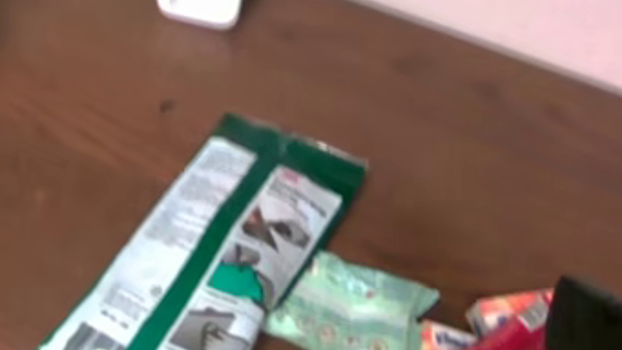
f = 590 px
pixel (555, 112) depth value: 26.5 inches
range to pixel (30, 6): 23.0 inches
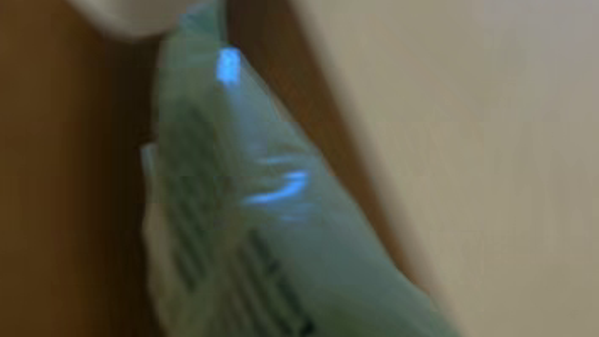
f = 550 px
pixel (273, 266) depth value: 3.1 inches
range to pixel (146, 129): 12.5 inches
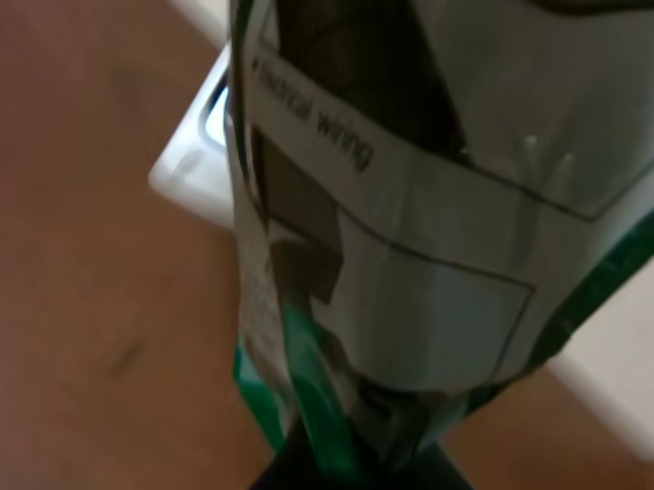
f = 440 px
pixel (646, 323) depth value: 18.3 inches
range to pixel (187, 217): 14.0 inches
